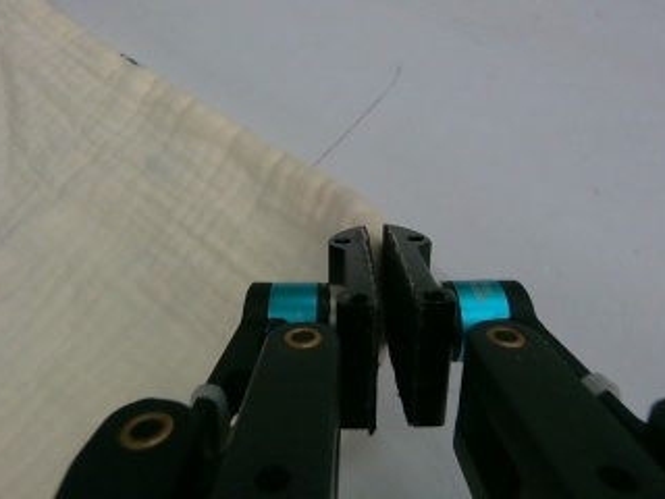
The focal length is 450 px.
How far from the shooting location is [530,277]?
0.14 meters

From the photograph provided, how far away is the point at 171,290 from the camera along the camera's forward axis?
148mm

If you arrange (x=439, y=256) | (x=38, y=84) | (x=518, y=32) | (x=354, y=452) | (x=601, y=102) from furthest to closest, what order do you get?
(x=38, y=84), (x=518, y=32), (x=601, y=102), (x=439, y=256), (x=354, y=452)

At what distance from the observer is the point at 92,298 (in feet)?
0.49

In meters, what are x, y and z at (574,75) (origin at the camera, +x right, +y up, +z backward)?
(0.092, 0.066, -0.172)

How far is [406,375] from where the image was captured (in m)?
0.09

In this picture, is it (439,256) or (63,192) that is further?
(63,192)

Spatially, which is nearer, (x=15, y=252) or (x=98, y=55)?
(x=15, y=252)

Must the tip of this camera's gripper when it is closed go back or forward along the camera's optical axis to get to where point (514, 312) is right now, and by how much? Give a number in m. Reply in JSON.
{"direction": "back", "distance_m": 0.033}

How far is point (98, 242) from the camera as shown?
0.531ft

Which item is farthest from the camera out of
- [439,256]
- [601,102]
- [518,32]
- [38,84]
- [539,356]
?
[38,84]

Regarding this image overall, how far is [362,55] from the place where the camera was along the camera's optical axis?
0.19 metres

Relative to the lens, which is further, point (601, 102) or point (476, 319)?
point (601, 102)

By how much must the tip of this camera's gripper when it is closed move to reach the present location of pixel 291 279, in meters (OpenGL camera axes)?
(-0.020, -0.003, -0.023)

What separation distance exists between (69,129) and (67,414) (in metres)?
0.12

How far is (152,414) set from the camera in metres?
0.06

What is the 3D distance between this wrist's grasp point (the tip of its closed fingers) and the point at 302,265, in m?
0.03

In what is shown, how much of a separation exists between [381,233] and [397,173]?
34 mm

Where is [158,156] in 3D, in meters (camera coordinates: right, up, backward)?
(-0.069, 0.037, -0.179)

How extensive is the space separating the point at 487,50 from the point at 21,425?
0.694ft

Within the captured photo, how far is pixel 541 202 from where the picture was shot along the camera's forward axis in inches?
5.79

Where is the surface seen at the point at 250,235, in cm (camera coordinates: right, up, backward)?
(-2.8, 0.5, -15.3)

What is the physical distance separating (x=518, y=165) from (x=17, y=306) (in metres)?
0.18

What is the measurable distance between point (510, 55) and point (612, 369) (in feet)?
0.41

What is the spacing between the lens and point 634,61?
0.17 m

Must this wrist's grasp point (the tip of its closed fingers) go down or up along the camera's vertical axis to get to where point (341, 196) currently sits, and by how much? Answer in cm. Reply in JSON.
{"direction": "up", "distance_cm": 2.3}

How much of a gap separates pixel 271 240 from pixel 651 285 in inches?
4.47
